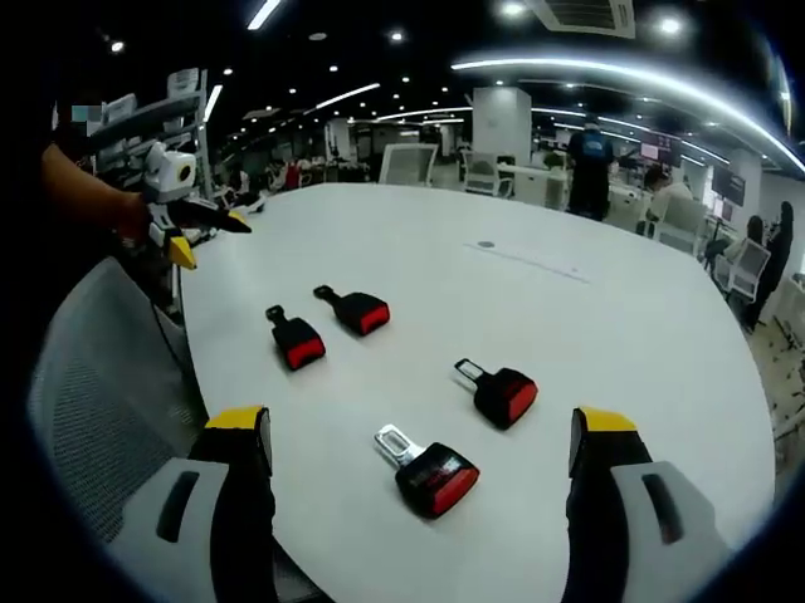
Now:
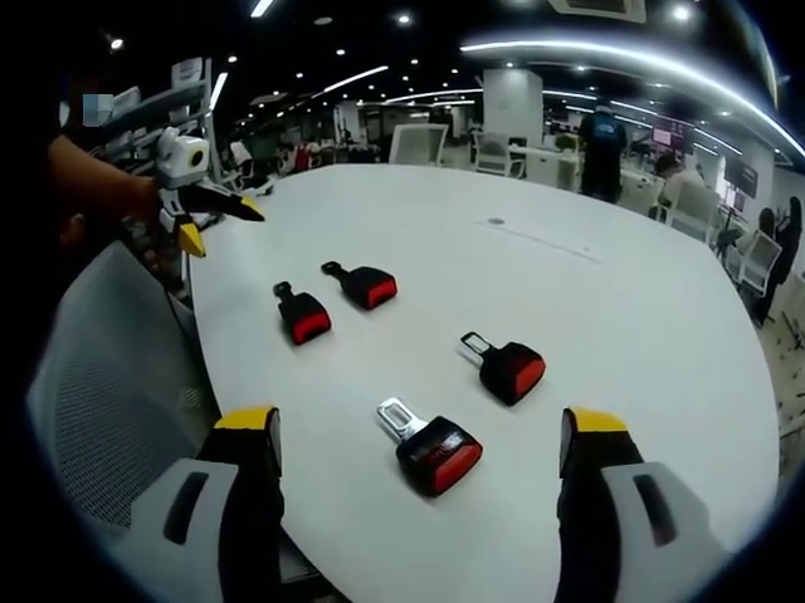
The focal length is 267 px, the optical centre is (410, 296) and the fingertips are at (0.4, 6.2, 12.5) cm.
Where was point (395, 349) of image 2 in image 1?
[390, 376]
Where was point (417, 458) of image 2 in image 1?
[417, 483]
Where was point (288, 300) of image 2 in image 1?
[282, 325]
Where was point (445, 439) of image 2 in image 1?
[444, 464]
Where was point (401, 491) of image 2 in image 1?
[400, 515]
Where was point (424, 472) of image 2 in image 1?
[423, 496]
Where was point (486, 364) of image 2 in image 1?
[479, 390]
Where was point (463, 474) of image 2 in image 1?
[461, 496]
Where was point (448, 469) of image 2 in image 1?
[446, 492]
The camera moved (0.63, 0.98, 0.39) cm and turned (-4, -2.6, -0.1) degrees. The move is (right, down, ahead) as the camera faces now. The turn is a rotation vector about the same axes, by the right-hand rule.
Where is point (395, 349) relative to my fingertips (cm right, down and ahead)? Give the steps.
Same point in image 1: (390, 376)
Lens distortion: small
Corrected for the turn = (390, 376) rotated by (4, 2.6, 0.1) degrees = (402, 356)
Disparity in x = 402 − 395 = 7 px, too small to triangulate
Depth by eye ≈ 28.1 cm
Right of the camera = (x − centre x) × depth ÷ focal length = (395 − 410) × 28.1 ÷ 267 = -1.6 cm
Down from the camera = (y − centre y) × depth ÷ focal length = (349 − 296) × 28.1 ÷ 267 = 5.6 cm
Offset = (right, down, depth) − fingertips = (-1.6, 5.6, 28.1) − (0.4, 6.2, 12.5) = (-2.0, -0.6, 15.6) cm
If I closed now, would that point be between the fingertips? no
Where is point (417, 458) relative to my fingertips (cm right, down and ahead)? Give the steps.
Same point in image 1: (417, 483)
Lens distortion: large, but it mostly cancels out here
Corrected for the turn = (417, 483) rotated by (4, 2.6, 0.1) degrees = (428, 457)
Disparity in x = 428 − 417 = 11 px
Pixels from centre = 428 − 410 = 18 px
Depth = (focal length × move right − pixels from centre × move ahead) ÷ disparity = (267 × 0.63 − 18 × 0.39) ÷ 11 = (168.21 − 7.02) ÷ 11 = 161.19 ÷ 11 = 14.7 cm
Right of the camera ≈ 0.5 cm
Down from the camera ≈ 10.4 cm
Offset = (right, down, depth) − fingertips = (0.5, 10.4, 14.7) − (0.4, 6.2, 12.5) = (0.1, 4.2, 2.2) cm
If I closed now, would that point be between the fingertips? no
